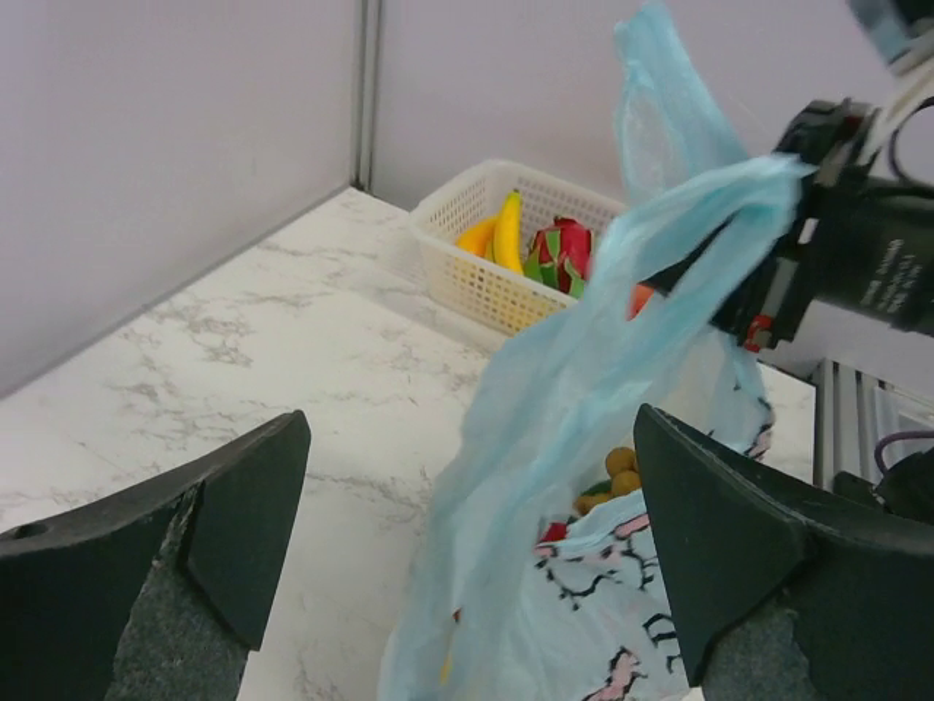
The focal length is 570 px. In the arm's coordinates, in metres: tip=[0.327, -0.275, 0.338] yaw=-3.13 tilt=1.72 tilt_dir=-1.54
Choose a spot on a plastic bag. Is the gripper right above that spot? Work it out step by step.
Plastic bag: at (530, 628)
Going straight down, the gripper lands: below the image
Error right in the image ≈ 0.035 m
Error up in the image ≈ -0.011 m (measured parallel to the ground, though from here the point appears above the landing spot)
Image right, in the arm's axes = (cos(yaw), sin(yaw)) = (cos(-3.13), sin(-3.13)) = (-1.000, -0.012)
Image up, in the arm's axes = (-sin(yaw), cos(yaw)) = (0.012, -1.000)
Move = error right · image right + error up · image up = 0.035 · (-1.000, -0.012) + (-0.011) · (0.012, -1.000) = (-0.035, 0.011) m
New position = tip + move = (0.327, -0.275) + (-0.035, 0.011) = (0.292, -0.264) m
Length of the move = √((-0.035)² + 0.011²) = 0.037 m
Lined up (within 0.02 m)? 0.037 ≥ 0.02, so no
